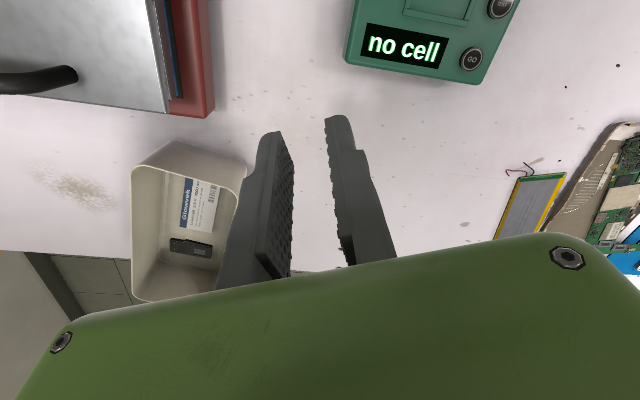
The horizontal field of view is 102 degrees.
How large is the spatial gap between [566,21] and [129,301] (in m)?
2.067

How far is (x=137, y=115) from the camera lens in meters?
0.235

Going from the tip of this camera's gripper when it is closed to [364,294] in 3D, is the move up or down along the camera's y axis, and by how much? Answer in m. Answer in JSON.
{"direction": "down", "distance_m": 0.054}

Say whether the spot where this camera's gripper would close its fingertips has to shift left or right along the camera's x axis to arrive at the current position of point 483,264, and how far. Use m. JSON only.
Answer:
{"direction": "right", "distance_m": 0.034}

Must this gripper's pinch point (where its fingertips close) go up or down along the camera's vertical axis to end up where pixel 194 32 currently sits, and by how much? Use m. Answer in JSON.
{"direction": "up", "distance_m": 0.072}

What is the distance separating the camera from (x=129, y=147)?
251 millimetres

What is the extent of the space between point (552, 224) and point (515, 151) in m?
0.136

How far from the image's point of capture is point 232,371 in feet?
0.135

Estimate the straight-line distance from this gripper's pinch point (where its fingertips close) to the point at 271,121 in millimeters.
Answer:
114

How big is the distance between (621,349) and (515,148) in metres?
0.297

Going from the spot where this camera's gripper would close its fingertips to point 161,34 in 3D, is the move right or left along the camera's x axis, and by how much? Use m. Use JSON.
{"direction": "left", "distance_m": 0.090}

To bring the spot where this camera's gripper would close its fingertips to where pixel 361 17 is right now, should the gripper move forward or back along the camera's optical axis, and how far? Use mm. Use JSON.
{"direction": "forward", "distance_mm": 34}

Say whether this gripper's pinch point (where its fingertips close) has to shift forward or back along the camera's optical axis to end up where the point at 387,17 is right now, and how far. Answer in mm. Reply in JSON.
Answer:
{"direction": "forward", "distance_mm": 35}

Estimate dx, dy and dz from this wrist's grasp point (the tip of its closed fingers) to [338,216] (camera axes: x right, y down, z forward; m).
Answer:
(0.012, 0.043, -0.065)

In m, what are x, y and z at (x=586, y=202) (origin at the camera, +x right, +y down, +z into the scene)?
(0.318, 0.003, 0.312)

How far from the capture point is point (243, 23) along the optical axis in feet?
0.653

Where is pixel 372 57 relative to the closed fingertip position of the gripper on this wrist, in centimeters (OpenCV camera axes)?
(4.4, -6.4, 4.8)

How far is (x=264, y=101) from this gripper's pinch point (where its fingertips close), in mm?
112

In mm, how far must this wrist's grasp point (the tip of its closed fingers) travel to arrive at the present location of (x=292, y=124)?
111

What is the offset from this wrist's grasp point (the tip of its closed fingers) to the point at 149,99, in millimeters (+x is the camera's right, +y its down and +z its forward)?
(-100, -24, 23)
